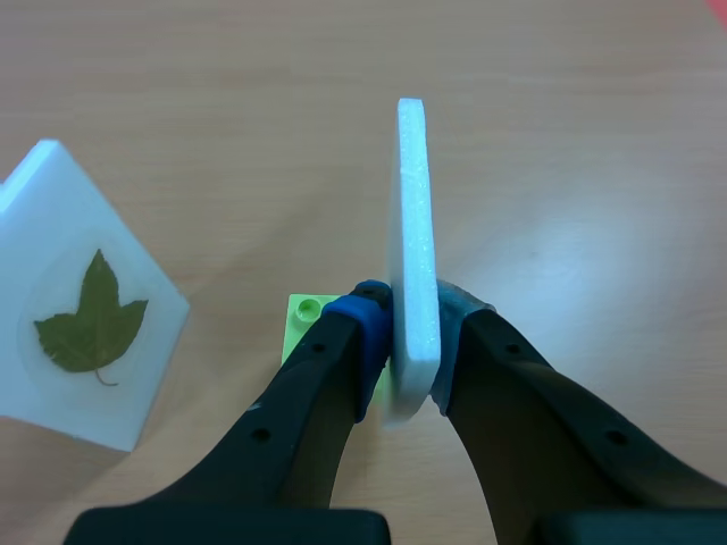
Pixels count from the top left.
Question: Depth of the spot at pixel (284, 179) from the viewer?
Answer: 216 mm from the camera.

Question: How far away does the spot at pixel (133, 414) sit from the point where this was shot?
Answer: That's 155 mm.

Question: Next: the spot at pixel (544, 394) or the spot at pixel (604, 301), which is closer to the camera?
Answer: I'd say the spot at pixel (544, 394).

